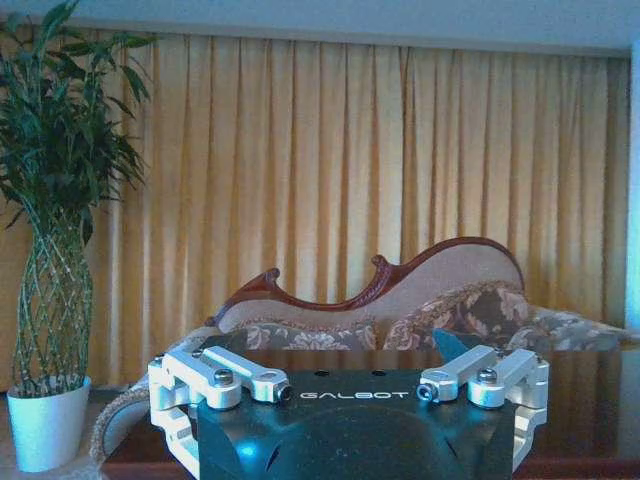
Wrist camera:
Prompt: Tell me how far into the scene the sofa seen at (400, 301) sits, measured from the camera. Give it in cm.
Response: 206.6 cm

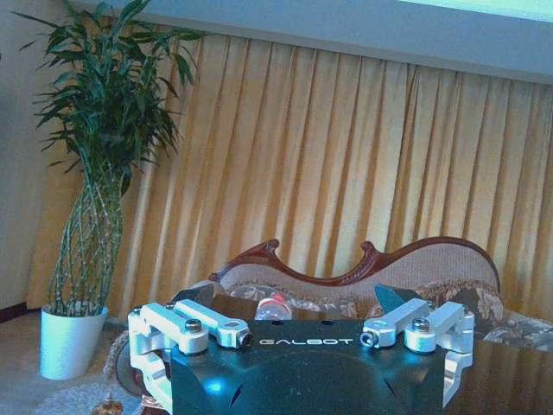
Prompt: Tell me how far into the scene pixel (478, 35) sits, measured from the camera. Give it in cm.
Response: 202.2 cm

